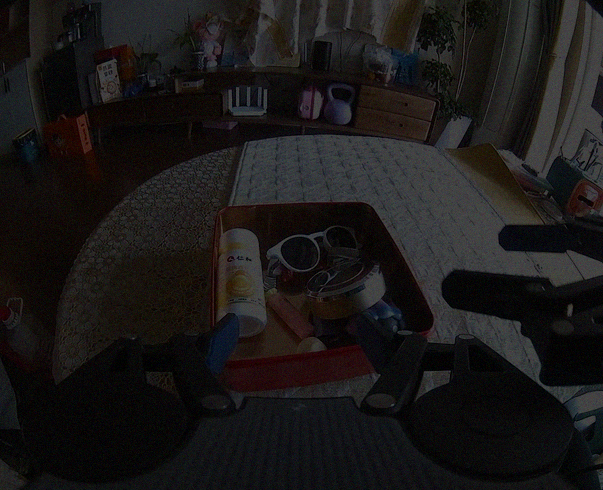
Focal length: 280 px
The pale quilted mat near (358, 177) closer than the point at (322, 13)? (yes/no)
Yes.
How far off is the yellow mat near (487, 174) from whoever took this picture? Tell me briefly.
About 61.0 centimetres from the camera.
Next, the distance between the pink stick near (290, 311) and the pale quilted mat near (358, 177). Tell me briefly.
Close to 32.8 centimetres.
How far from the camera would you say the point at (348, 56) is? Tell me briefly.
Somewhere near 158.1 centimetres.
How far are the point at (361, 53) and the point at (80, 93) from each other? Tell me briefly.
207.7 centimetres or so.
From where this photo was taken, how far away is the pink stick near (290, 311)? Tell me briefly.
Approximately 26.1 centimetres.
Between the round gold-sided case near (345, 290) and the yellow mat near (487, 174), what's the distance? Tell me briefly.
Around 64.7 centimetres, point to point.
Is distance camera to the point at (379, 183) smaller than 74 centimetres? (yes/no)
Yes.
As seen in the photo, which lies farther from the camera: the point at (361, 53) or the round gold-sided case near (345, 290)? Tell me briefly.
The point at (361, 53), by depth.
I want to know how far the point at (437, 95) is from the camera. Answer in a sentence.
The point at (437, 95) sits about 148.8 centimetres away.
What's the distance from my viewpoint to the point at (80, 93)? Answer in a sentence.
The point at (80, 93) sits about 137.7 centimetres away.
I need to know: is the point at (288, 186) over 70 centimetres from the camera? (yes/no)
No.
